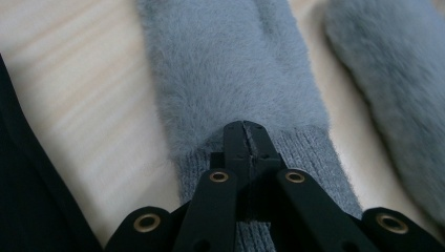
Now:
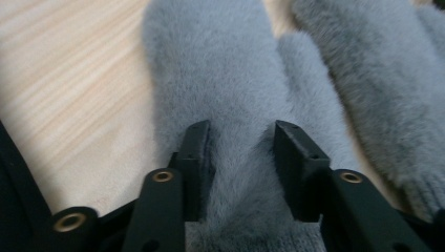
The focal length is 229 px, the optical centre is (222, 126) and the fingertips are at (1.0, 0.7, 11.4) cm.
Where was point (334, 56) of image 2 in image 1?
[375, 87]
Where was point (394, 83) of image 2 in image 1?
[442, 123]
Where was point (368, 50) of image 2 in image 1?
[415, 87]
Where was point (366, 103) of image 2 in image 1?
[409, 138]
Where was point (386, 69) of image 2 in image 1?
[434, 108]
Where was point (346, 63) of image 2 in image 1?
[389, 97]
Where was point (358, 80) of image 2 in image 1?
[402, 115]
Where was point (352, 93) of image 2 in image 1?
[392, 125]
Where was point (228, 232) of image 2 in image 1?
out of view
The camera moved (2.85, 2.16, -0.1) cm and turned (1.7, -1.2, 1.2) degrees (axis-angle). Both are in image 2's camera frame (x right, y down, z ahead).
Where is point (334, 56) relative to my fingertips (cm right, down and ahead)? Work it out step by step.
Match in image 1: (375, 87)
Lens distortion: small
Without the rotation = (375, 87) rotated by (-1.7, 1.2, -1.2) degrees = (380, 90)
Parallax in x = 380 - 334 = 46 px
Pixels from centre = 380 - 222 = 158 px
Depth = (focal length * move right - pixels from centre * move ahead) / parallax = (229 * 2.85 - 158 * (-0.1)) / 46 = (652.65 - (-15.8)) / 46 = 668.45 / 46 = 14.5 cm
Right of the camera = (x - centre x) * depth / focal length = (334 - 222) * 14.5 / 229 = 7.1 cm
Down from the camera = (y - centre y) * depth / focal length = (56 - 126) * 14.5 / 229 = -4.4 cm
From the fingertips = (right, down, depth) - fingertips = (7.1, -4.4, 14.5) - (1.0, 0.7, 11.4) = (6.1, -5.1, 3.1) cm
Between the fingers? no
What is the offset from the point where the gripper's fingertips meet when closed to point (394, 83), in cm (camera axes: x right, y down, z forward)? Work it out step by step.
Match in image 1: (442, 123)
Lens distortion: small
Without the rotation = (442, 123) rotated by (-1.7, 1.2, -1.2) degrees = (451, 125)
Parallax in x = 451 - 394 = 57 px
Pixels from centre = 451 - 222 = 229 px
Depth = (focal length * move right - pixels from centre * move ahead) / parallax = (229 * 2.85 - 229 * (-0.1)) / 57 = (652.65 - (-22.9)) / 57 = 675.55 / 57 = 11.9 cm
Right of the camera = (x - centre x) * depth / focal length = (394 - 222) * 11.9 / 229 = 8.9 cm
Down from the camera = (y - centre y) * depth / focal length = (83 - 126) * 11.9 / 229 = -2.2 cm
From the fingertips = (right, down, depth) - fingertips = (8.9, -2.2, 11.9) - (1.0, 0.7, 11.4) = (7.9, -2.9, 0.5) cm
Between the fingers? no
